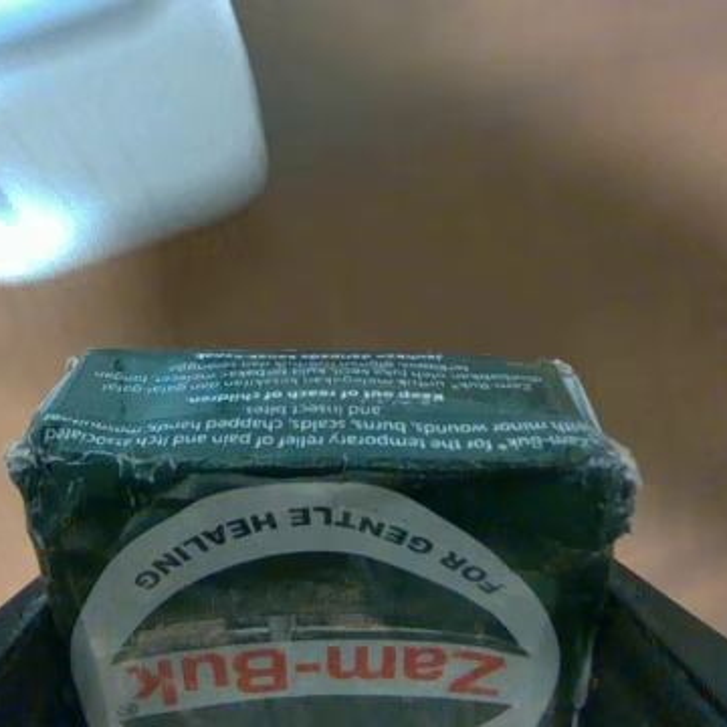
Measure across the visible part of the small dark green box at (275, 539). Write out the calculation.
Actual span ≈ 5.9 cm
Edges: (33, 539), (614, 539)
Span in pixels = 614 - 33 = 581 px
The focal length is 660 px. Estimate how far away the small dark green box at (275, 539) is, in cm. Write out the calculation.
Distance from the camera = focal length * actual span / span in pixels = 660 * 5.9 / 581 = 6.7 cm
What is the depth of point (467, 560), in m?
0.07
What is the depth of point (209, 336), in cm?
18.9
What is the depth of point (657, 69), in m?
0.20
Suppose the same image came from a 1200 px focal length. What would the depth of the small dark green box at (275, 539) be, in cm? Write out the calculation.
Distance from the camera = focal length * actual span / span in pixels = 1200 * 5.9 / 581 = 12.2 cm
